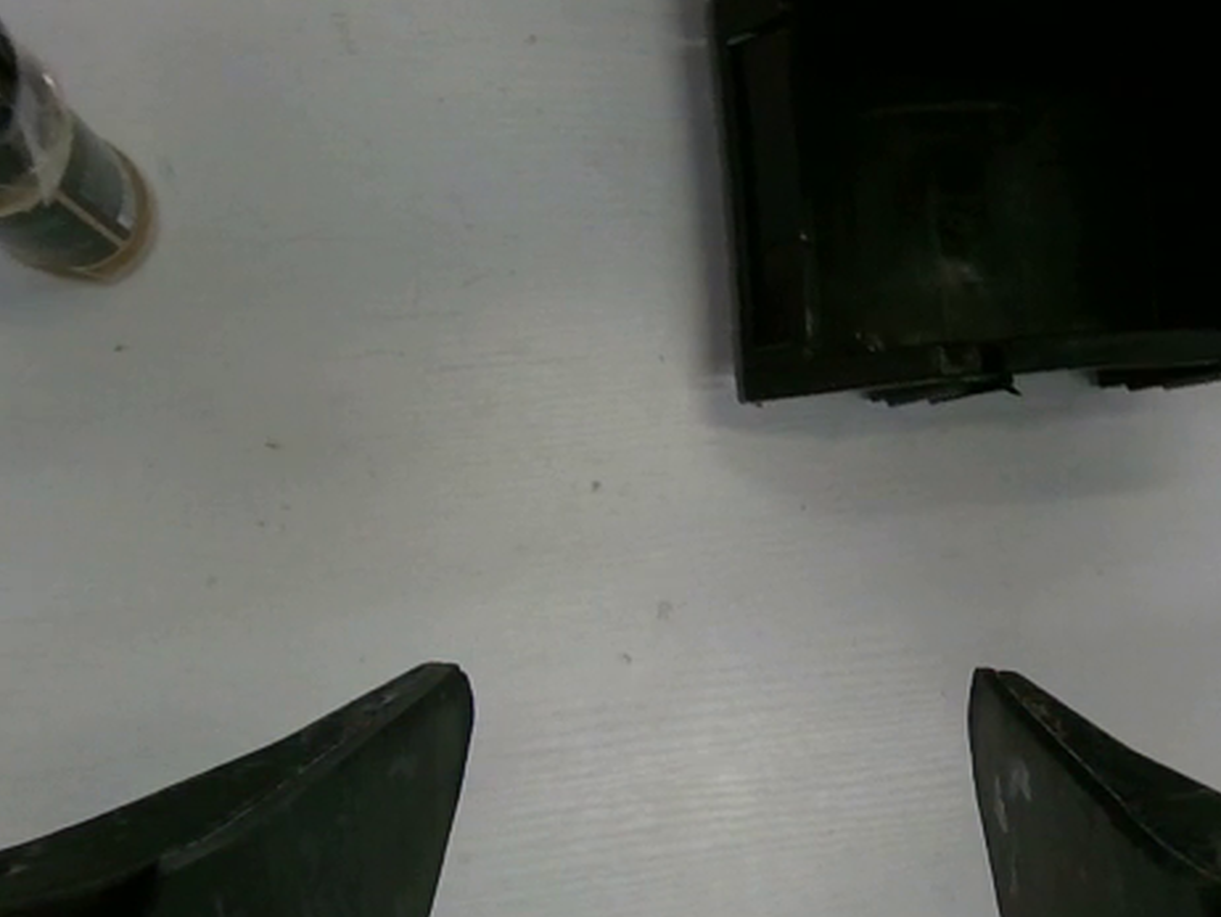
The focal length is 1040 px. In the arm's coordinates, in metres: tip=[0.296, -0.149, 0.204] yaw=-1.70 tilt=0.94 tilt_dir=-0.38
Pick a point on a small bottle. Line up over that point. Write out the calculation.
Small bottle: at (17, 165)
Going straight down, the gripper lands at: (548, 635)
Gap right in the picture ≈ -0.119 m
Gap up in the picture ≈ 0.101 m
Picture right, in the arm's axes = (cos(yaw), sin(yaw)) = (cos(-1.70), sin(-1.70)) = (-0.129, -0.992)
Picture up, in the arm's axes = (-sin(yaw), cos(yaw)) = (0.992, -0.129)
Move = gap right · picture right + gap up · picture up = -0.119 · (-0.129, -0.992) + 0.101 · (0.992, -0.129) = (0.116, 0.105) m
New position = tip + move = (0.296, -0.149) + (0.116, 0.105) = (0.412, -0.044) m
Length of the move = √(0.116² + 0.105²) = 0.156 m
Already lined up (within 0.02 m)? 0.156 ≥ 0.02, so no
